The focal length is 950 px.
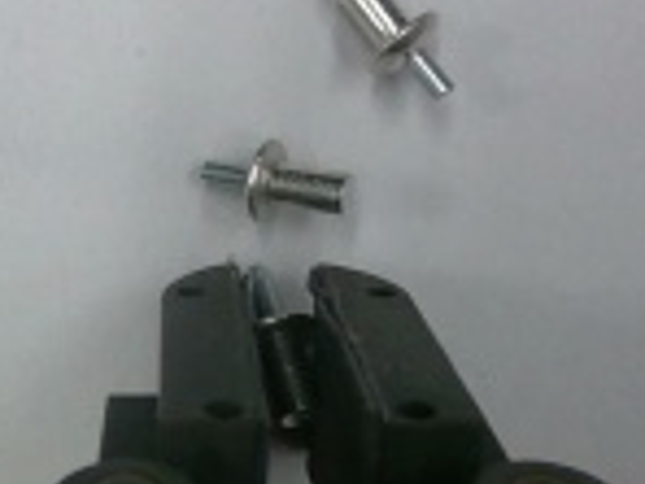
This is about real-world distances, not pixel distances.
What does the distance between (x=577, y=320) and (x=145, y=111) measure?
56 millimetres

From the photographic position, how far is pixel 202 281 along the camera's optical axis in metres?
0.100

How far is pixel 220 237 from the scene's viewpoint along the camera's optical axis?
10.9 cm

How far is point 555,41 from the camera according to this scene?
0.114 m

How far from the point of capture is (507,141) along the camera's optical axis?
113mm

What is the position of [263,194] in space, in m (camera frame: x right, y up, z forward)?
(-0.007, 0.005, 0.105)

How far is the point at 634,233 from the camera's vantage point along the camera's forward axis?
11.6 cm

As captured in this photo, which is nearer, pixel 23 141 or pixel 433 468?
pixel 433 468

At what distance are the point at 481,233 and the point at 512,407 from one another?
0.068 ft

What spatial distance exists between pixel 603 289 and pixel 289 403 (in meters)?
0.045

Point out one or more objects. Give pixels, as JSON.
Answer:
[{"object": "small silver rivet", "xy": [276, 346]}]

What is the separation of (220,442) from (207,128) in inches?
1.89

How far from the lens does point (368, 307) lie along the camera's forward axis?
91mm

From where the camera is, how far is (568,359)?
11.5 centimetres

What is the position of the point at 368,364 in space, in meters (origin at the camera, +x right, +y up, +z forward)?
(0.004, -0.010, 0.079)

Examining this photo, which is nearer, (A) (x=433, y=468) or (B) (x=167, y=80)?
(A) (x=433, y=468)

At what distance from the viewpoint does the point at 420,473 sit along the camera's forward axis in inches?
2.76
